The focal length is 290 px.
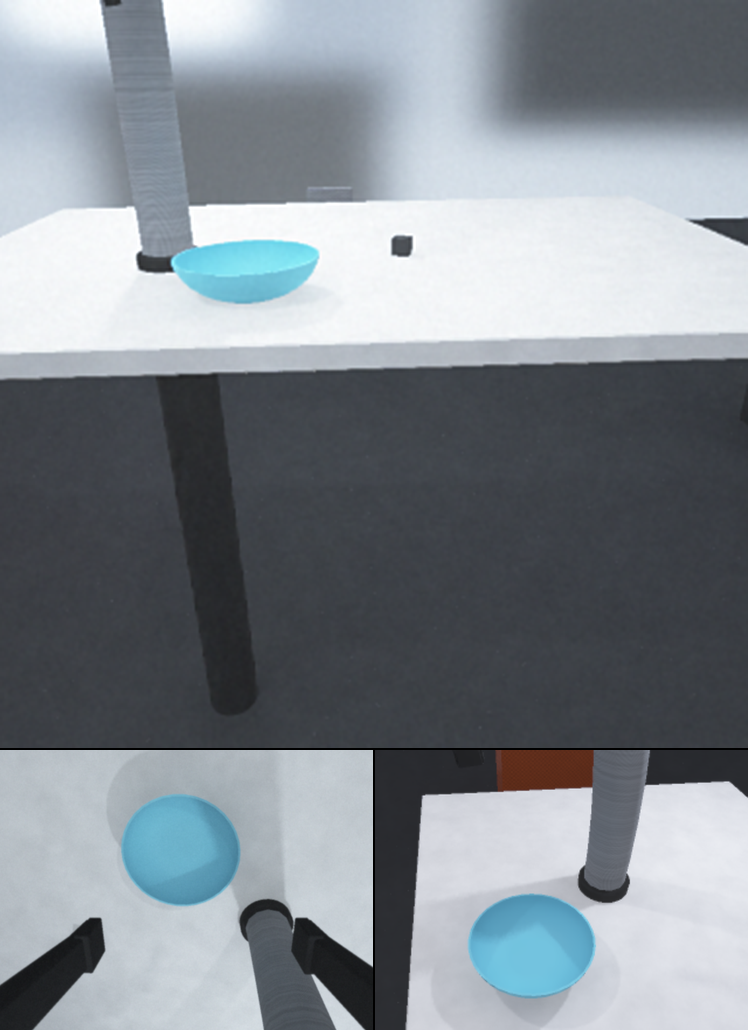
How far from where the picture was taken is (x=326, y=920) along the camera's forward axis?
0.497 m

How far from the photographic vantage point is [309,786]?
0.395 metres

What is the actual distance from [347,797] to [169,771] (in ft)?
0.825

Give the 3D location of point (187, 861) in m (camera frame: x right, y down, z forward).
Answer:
(0.001, -0.045, 0.457)

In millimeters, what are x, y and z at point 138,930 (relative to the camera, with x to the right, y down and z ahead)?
(-89, 76, 536)

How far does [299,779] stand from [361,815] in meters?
0.107

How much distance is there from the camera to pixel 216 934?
52.8 cm

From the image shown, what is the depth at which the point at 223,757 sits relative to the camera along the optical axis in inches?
15.14

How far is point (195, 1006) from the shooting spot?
2.052 ft

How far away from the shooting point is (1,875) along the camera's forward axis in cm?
49.8

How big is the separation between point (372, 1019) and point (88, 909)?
48.4 cm

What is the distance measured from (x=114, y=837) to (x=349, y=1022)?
618mm

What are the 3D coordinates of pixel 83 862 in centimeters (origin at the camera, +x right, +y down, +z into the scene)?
(-17.0, -4.5, 47.5)

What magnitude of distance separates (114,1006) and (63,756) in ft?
1.661

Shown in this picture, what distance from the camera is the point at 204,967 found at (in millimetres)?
568

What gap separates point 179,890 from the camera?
0.463 metres

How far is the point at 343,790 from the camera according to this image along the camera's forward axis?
15.52 inches
